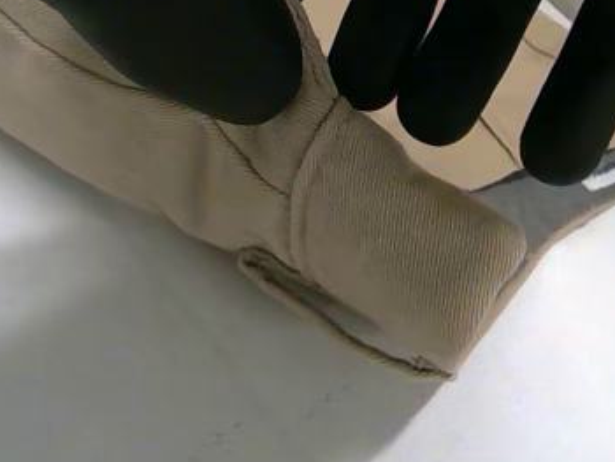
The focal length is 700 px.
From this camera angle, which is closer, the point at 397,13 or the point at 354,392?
the point at 397,13

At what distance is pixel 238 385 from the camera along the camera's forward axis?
166 millimetres

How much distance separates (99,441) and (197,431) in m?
0.021

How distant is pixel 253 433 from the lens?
160mm

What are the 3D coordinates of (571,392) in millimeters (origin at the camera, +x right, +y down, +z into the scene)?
(87, 53, 229)

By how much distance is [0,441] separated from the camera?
0.134m

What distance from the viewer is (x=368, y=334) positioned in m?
0.192

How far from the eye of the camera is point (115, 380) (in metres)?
0.152

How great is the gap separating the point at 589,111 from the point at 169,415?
0.345ft

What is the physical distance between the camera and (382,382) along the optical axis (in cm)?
18.9

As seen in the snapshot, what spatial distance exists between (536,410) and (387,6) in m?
0.141

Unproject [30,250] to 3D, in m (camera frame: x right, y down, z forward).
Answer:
(-0.063, 0.004, 0.163)

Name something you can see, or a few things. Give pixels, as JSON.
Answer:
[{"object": "tan cloth", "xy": [392, 231]}]

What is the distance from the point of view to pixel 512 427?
204 mm

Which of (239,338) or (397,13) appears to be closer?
(397,13)

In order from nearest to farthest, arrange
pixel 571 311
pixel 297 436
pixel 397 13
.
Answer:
pixel 397 13, pixel 297 436, pixel 571 311

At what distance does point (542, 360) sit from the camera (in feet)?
0.762

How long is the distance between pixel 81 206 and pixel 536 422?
0.475ft
